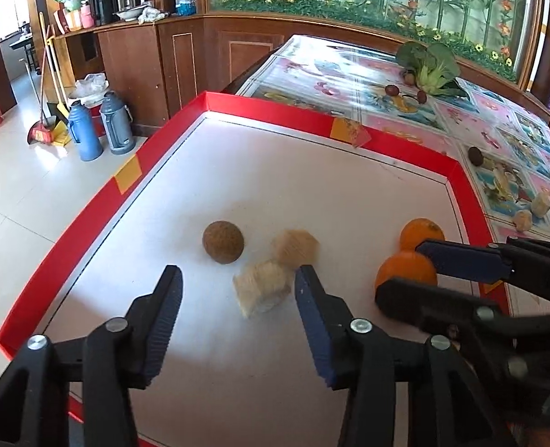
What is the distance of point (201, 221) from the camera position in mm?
172

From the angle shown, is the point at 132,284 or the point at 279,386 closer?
the point at 279,386

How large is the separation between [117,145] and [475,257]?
1675mm

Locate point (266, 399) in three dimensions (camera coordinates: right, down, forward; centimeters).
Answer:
(-0.1, 8.1, 11.1)

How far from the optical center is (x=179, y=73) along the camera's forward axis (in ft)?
4.17

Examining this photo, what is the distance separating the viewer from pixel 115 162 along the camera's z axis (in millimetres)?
1387

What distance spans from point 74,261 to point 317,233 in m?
0.15

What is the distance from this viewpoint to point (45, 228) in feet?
3.36

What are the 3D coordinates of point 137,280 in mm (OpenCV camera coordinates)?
(-74, 33, 139)

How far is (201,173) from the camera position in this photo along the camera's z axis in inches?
7.87

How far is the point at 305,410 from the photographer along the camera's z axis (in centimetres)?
10.9

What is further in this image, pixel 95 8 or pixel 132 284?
pixel 95 8

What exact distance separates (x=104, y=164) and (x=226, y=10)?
1094 mm

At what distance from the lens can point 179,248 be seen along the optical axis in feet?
0.51

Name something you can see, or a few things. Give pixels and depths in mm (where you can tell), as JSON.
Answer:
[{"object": "brown round fruit", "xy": [223, 242], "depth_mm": 144}, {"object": "flowered cloth", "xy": [514, 129]}]

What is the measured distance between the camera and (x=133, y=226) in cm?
16.1

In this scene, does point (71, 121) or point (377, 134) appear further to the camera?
point (71, 121)

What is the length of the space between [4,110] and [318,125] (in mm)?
3556
